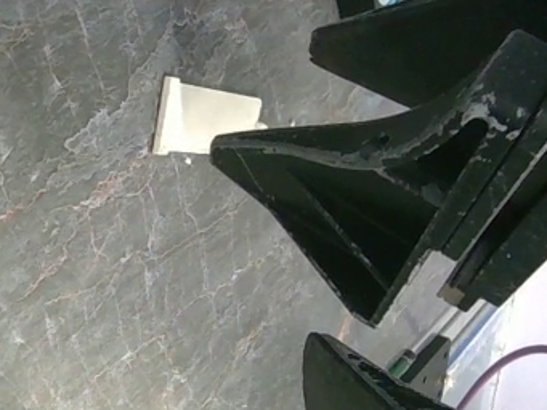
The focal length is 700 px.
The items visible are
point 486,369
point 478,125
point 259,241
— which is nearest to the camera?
point 478,125

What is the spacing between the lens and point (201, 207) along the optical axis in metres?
0.274

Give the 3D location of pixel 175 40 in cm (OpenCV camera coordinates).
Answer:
(-3.4, -5.6, 23.9)

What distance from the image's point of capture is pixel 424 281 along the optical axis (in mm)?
523

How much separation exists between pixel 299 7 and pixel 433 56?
76mm

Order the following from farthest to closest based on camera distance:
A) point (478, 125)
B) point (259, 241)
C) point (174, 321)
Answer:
1. point (259, 241)
2. point (174, 321)
3. point (478, 125)

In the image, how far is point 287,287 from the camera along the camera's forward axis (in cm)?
34.9

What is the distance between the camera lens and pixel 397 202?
0.199 metres

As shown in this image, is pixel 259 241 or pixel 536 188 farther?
pixel 259 241

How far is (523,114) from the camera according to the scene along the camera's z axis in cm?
14.2

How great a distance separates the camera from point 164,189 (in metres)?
0.252

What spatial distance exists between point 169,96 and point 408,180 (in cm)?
10.2

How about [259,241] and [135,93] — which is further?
[259,241]

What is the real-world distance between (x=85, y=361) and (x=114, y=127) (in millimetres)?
83

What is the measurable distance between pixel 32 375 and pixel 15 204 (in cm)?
6.0

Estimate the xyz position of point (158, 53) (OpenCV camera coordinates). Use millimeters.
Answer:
(-39, -50, 233)

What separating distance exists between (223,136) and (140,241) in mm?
49

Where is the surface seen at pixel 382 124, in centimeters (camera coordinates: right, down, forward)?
(2.6, -2.0, 18.5)

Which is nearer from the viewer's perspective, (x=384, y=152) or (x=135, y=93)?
(x=384, y=152)

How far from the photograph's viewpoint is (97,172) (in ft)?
0.725

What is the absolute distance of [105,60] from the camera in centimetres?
21.4

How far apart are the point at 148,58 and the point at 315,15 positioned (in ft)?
0.349

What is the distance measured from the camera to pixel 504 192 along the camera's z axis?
151mm
